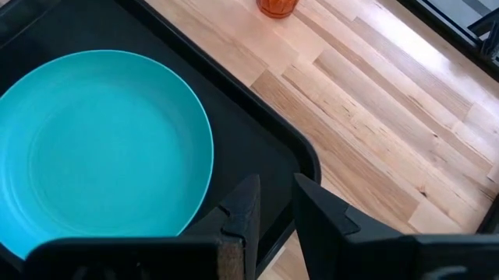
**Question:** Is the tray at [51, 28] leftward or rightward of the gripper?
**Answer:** left

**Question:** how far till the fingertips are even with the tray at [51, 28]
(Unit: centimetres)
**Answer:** 27.0

